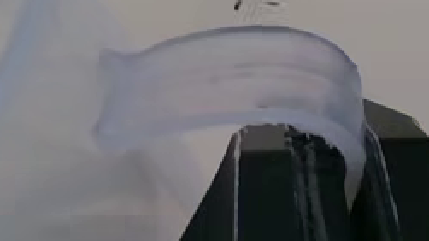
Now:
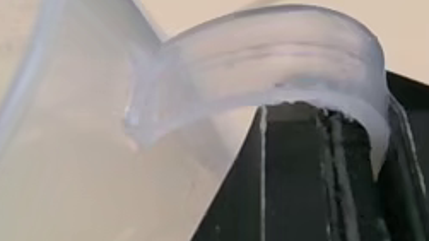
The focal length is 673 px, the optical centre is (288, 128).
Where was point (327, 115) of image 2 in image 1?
moved
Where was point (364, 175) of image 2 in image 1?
on the gripper
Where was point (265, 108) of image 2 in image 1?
moved
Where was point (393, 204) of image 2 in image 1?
on the gripper
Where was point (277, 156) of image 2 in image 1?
on the gripper
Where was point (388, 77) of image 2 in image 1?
on the gripper
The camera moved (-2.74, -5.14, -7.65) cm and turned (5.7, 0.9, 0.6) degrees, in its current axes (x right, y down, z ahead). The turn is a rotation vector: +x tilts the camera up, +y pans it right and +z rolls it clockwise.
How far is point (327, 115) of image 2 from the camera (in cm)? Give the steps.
Same point in image 1: it moved, so can't triangulate
Depth ≈ 7.7 cm
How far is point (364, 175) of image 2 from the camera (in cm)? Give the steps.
Same point in image 1: it moves with the camera, so can't triangulate
Depth ≈ 7.0 cm
